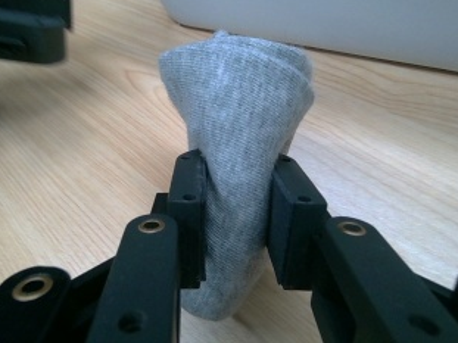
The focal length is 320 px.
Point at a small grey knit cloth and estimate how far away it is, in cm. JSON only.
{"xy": [236, 78], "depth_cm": 7.2}
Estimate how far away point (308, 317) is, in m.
0.11
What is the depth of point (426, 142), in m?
0.13
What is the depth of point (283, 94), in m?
0.07
